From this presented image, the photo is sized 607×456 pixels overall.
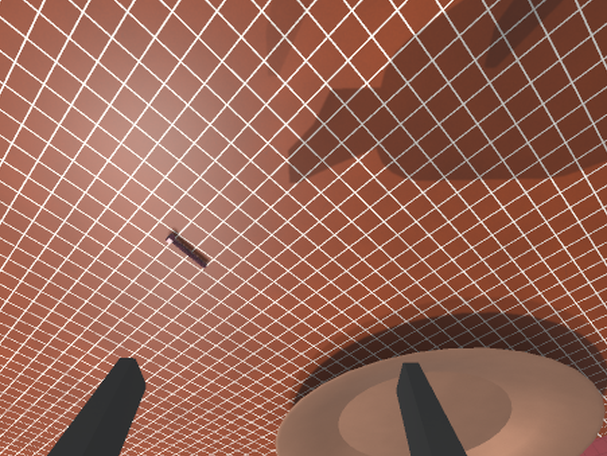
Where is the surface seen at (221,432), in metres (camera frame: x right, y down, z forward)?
(-0.068, 0.169, 0.279)

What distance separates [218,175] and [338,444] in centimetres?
24.5

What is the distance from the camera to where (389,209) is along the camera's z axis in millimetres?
167

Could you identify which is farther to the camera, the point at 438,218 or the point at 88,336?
the point at 88,336

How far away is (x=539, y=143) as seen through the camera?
5.94 inches

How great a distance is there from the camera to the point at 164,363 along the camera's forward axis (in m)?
0.229

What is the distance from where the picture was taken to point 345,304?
201 mm

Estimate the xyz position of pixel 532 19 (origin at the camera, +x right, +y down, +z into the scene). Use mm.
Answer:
(80, -73, 126)

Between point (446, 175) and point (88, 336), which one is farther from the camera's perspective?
point (88, 336)

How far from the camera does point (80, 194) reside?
15.9 cm

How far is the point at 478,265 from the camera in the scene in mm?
187

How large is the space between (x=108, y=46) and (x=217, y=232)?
0.287ft

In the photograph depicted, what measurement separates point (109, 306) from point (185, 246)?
6.9 centimetres

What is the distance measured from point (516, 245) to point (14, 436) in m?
0.404

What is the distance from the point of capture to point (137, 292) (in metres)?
0.194

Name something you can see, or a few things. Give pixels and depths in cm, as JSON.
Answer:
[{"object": "plate", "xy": [483, 402], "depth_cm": 25.1}, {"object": "bolt", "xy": [185, 249], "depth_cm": 17.4}]

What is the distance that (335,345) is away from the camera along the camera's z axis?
221 millimetres
